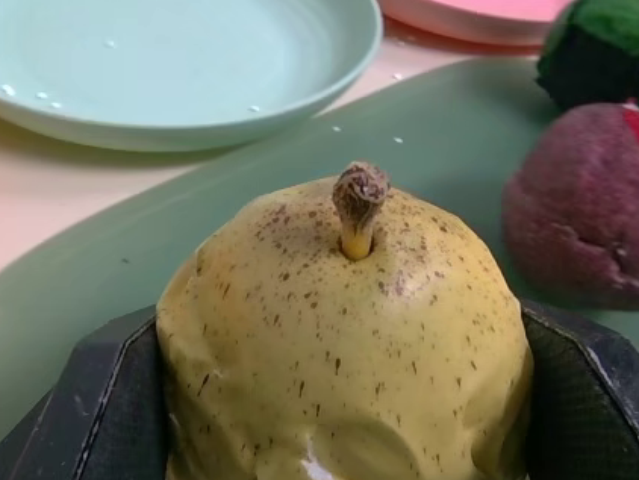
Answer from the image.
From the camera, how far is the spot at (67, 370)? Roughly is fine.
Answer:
73 mm
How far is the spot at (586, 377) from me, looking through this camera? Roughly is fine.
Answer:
75 mm
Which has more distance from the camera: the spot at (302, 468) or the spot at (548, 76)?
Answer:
the spot at (548, 76)
